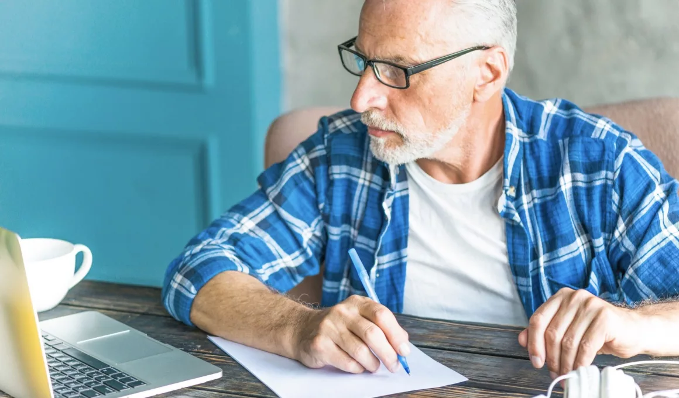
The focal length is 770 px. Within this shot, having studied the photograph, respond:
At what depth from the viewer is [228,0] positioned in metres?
2.58

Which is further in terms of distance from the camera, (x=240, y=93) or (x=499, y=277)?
(x=240, y=93)

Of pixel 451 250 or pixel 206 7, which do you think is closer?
pixel 451 250

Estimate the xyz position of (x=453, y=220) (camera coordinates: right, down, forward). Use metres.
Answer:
(0.23, 0.04, 1.55)

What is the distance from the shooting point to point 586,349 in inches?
39.3

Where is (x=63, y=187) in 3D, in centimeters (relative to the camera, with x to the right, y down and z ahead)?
(-106, -4, 293)

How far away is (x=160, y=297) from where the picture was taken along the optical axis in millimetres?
1380

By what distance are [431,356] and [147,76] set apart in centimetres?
193

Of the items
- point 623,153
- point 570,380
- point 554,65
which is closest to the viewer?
point 570,380

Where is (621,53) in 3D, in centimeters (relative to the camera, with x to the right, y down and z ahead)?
(87, -45, 236)

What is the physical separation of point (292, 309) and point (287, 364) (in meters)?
0.13

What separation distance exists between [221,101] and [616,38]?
1.31 metres

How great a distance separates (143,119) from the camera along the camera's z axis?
2.75 metres

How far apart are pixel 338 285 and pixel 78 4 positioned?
168cm

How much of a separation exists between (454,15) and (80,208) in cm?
198

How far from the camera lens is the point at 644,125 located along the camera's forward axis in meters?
1.58

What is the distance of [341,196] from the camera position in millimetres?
1588

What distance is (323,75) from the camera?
279cm

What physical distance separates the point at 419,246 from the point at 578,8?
47.3 inches

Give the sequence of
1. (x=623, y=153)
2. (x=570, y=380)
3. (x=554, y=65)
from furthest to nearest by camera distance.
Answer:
(x=554, y=65) → (x=623, y=153) → (x=570, y=380)

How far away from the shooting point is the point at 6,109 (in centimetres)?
286

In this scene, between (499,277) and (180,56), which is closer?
(499,277)

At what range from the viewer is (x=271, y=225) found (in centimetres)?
154
